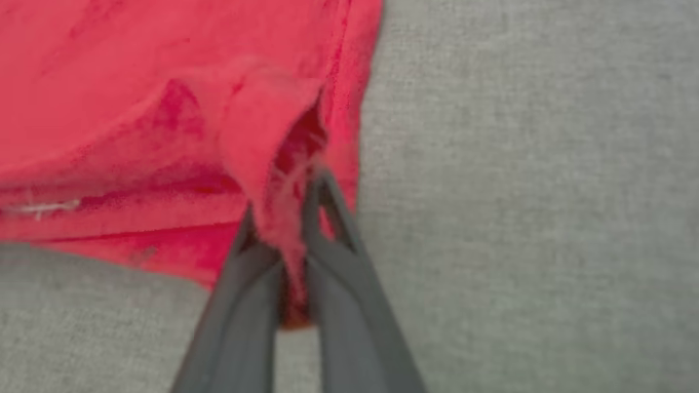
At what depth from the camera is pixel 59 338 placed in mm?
147

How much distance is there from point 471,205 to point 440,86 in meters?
0.044

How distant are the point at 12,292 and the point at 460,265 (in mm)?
140

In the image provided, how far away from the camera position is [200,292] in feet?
0.482

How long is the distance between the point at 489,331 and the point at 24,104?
0.186 metres

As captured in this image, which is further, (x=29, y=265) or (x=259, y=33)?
(x=259, y=33)

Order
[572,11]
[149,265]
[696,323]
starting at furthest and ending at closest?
[572,11] > [149,265] > [696,323]

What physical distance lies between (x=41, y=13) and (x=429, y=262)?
20.9 centimetres

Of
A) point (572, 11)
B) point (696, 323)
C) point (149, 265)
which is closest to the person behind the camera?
point (696, 323)

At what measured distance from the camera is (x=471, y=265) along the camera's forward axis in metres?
0.141

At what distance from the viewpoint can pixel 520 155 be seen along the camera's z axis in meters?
0.153

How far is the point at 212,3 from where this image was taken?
197 millimetres

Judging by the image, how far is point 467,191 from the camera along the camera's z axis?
150 mm

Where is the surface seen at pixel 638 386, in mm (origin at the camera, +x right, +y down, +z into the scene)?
(65, 43, 125)

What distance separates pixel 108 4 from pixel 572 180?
0.198 meters

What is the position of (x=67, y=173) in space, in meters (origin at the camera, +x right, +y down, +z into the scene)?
(-0.090, -0.007, 0.152)

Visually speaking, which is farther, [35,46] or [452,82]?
[35,46]

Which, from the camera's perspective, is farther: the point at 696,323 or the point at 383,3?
the point at 383,3

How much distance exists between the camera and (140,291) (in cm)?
14.9

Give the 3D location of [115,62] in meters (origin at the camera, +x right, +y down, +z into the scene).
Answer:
(-0.094, -0.054, 0.190)

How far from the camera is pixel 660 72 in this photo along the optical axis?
0.532 feet

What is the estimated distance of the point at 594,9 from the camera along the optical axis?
0.178m

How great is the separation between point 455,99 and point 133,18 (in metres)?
0.140
